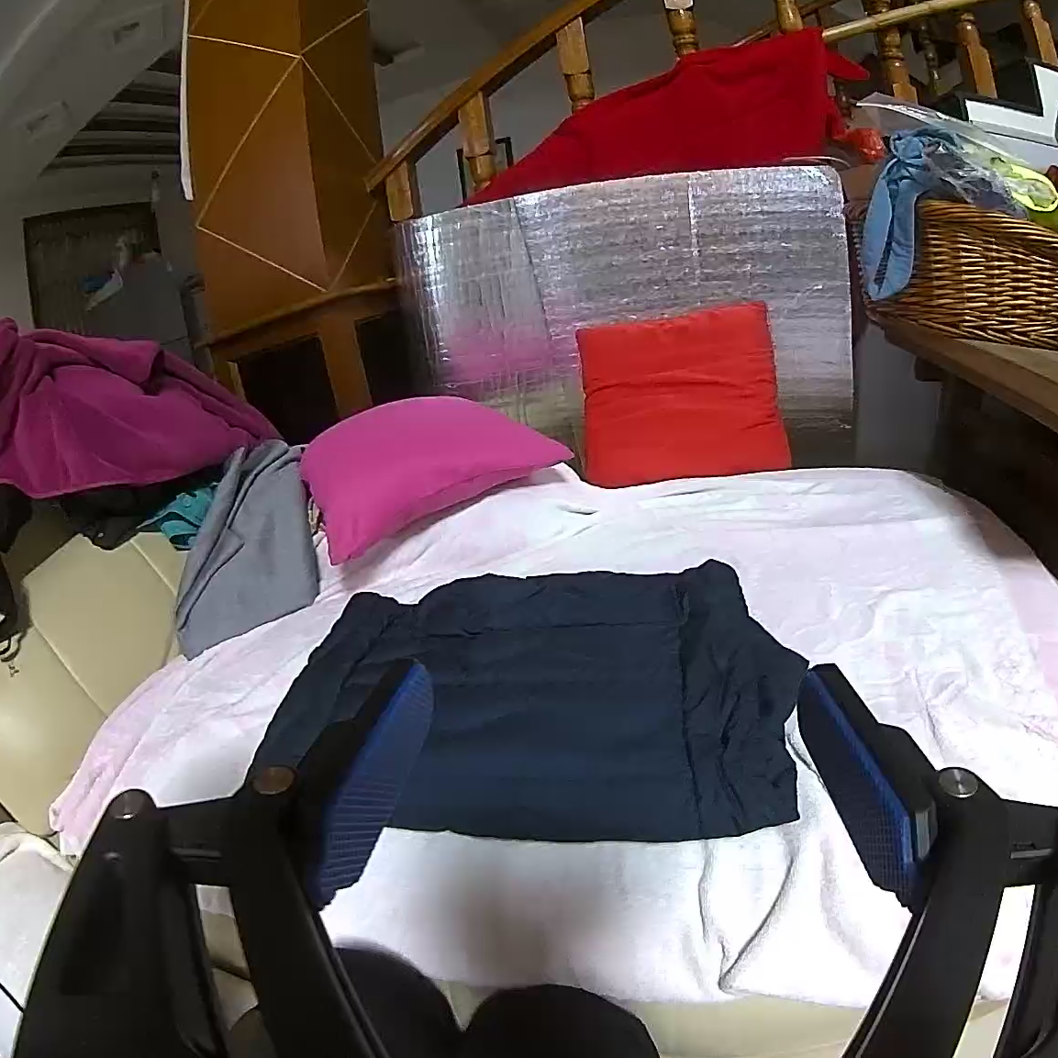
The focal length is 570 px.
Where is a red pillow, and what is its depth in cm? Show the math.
Position in the image: (679, 393)
Edges: (584, 404), (776, 384)
Apparent span = √((776 - 584)² + (404 - 384)²) = 193 px
Actual span ≈ 38.5 cm
Depth = focal length × actual span / apparent span = 570 × 38.5 / 193 = 113.7 cm
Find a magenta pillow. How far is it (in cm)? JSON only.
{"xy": [394, 463], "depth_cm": 78.7}
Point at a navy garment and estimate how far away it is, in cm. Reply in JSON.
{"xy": [597, 704], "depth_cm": 44.2}
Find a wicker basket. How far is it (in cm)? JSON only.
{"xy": [990, 277], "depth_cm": 62.7}
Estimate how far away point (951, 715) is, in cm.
41.3
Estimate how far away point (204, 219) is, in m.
0.909
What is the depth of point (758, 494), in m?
0.881
